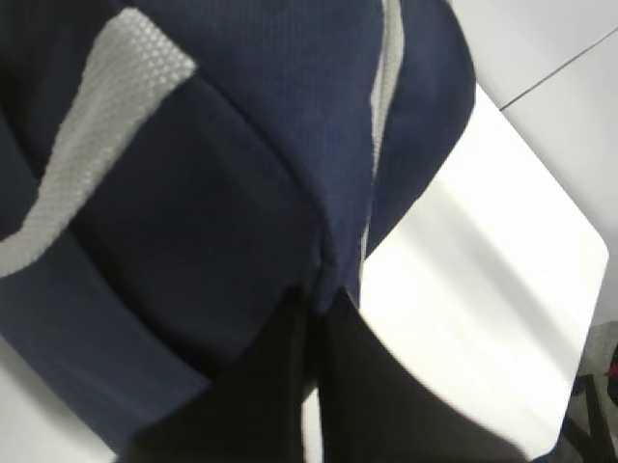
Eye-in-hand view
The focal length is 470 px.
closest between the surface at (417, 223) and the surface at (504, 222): the surface at (417, 223)
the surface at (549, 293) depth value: 55 cm
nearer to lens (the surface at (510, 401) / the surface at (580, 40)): the surface at (510, 401)
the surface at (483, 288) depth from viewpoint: 48 cm
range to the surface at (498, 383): 43 cm
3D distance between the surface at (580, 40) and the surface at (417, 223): 41 cm
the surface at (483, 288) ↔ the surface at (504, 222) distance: 12 cm
